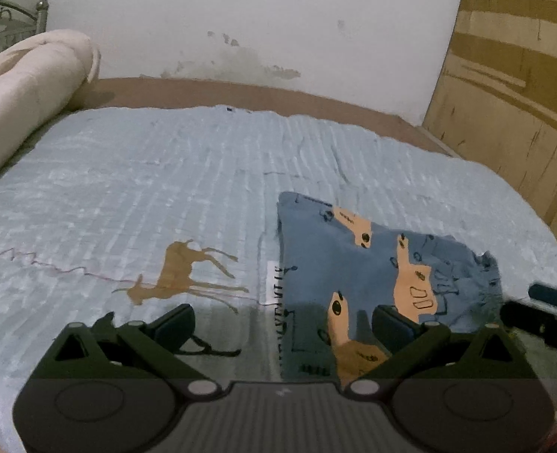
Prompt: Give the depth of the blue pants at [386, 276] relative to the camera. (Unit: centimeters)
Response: About 18.1 cm.

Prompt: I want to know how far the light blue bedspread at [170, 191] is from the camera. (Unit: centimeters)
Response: About 27.6 cm.

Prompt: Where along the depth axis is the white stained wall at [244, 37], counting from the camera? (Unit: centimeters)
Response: About 106.2 cm.

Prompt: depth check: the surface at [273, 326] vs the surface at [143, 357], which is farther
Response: The surface at [273, 326].

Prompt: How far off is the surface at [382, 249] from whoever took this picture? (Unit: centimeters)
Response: About 19.6 cm.

